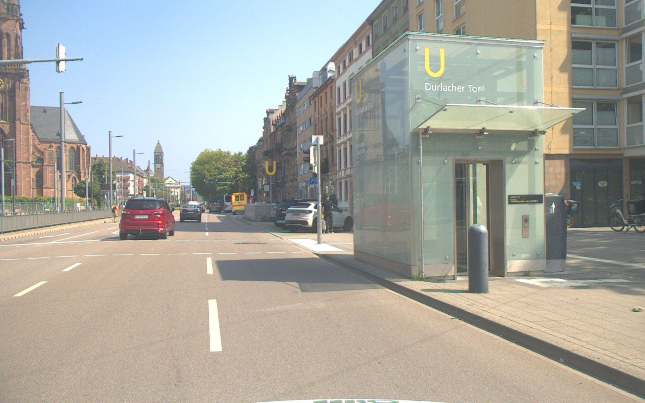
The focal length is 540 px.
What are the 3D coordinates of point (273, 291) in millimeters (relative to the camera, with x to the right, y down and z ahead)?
(-906, 1493, 9140)

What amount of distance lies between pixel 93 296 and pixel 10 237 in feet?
69.2

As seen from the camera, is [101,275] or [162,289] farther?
[101,275]

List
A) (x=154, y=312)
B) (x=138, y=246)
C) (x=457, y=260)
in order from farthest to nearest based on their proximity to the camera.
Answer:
1. (x=138, y=246)
2. (x=457, y=260)
3. (x=154, y=312)

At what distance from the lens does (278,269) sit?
12.1m

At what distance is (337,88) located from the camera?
204 feet

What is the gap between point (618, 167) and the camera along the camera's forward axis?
25780 millimetres

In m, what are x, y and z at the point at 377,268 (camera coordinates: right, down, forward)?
(1.02, 1.37, 11.06)

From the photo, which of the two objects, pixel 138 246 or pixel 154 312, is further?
pixel 138 246

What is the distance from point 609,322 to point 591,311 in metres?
0.68

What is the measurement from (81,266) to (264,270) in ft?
14.6

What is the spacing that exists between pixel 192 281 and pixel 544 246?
21.5ft

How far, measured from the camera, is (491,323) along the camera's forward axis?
642 cm

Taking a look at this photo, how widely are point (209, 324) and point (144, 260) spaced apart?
7.54m

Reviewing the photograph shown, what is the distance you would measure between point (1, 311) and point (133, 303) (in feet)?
5.62

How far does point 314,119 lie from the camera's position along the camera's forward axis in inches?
2898

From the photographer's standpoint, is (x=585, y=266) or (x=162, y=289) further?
(x=585, y=266)

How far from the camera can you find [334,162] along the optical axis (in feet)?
208

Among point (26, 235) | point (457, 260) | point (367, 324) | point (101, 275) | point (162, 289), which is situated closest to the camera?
point (367, 324)

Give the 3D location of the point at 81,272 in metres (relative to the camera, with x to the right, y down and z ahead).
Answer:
(-5.26, 1.51, 11.56)

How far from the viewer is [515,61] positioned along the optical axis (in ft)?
33.6

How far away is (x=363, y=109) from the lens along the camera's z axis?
12.2 meters

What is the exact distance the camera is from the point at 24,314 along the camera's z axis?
7270 millimetres
